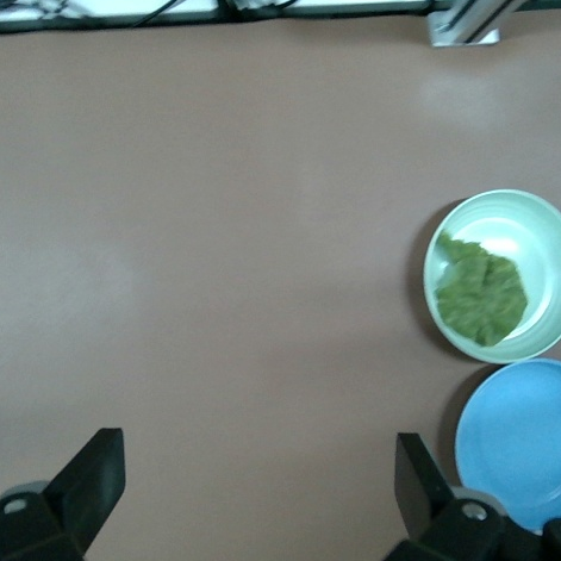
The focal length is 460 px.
How wide must the gripper open to fit around the lettuce?
a) 825 mm
b) 108 mm
c) 419 mm
d) 213 mm
b) 108 mm
What's the z-distance of the mint plate from the camera?
a) 183 mm
b) 544 mm
c) 315 mm
b) 544 mm
How far does the mint plate at (558, 238) sit from the lettuce at (482, 295)?
a) 59 mm
b) 116 mm
c) 230 mm
b) 116 mm
